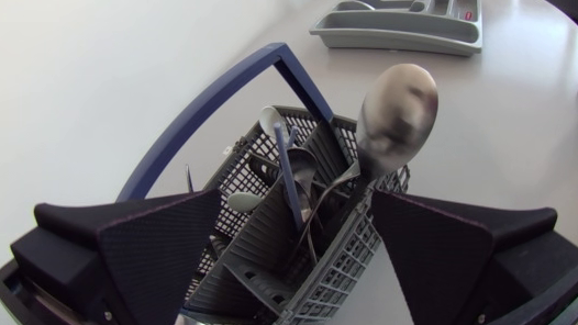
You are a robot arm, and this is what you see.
Question: Judge whether the basket at <333, 282> lies more than 22 cm away from the camera.
(1) Yes (2) No
Answer: 2

Question: Judge whether the spoon at <396, 116> lies more than 20 cm away from the camera.
(1) Yes (2) No
Answer: 2

Question: Judge whether the point at <346, 103> lies more than 17 cm away from the camera.
(1) Yes (2) No
Answer: 1

Question: Judge whether the point at <309, 116> lies more than 15 cm away from the camera.
(1) No (2) Yes
Answer: 2

Question: Judge whether the point at <357, 143> lies more than 8 cm away from the camera.
(1) Yes (2) No
Answer: 1

Question: Judge whether the point at <469, 164> lies more than 11 cm away from the camera.
(1) No (2) Yes
Answer: 2

Question: What's the depth to the point at <243, 41>?
(1) 10.9 cm (2) 38.9 cm (3) 20.6 cm (4) 73.5 cm
Answer: 4

Question: Tell me the distance between the point at <346, 103> and the point at <309, 116>.
(1) 51.7 cm (2) 30.9 cm (3) 18.5 cm (4) 86.5 cm
Answer: 3

